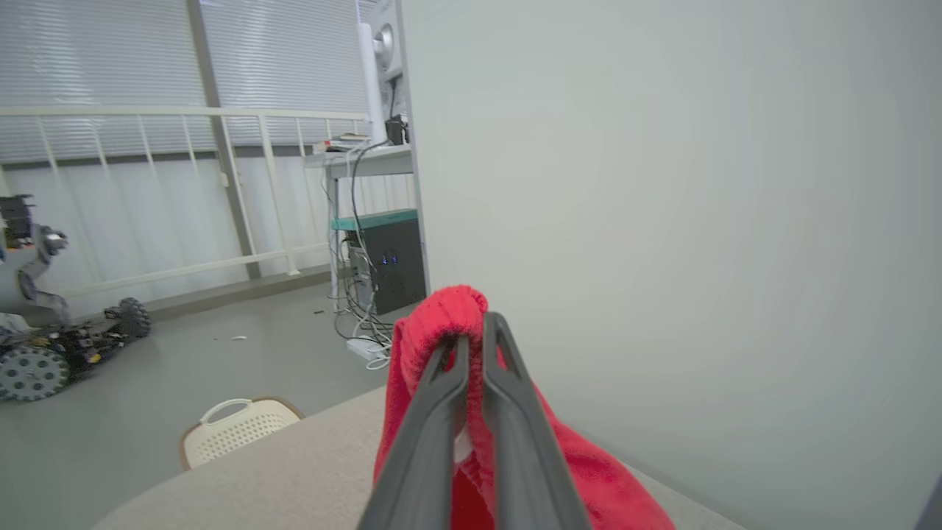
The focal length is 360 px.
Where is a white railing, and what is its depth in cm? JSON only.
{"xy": [289, 251], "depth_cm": 175.7}
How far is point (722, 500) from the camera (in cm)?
53.0
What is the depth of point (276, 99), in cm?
157.3
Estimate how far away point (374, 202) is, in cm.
189.3
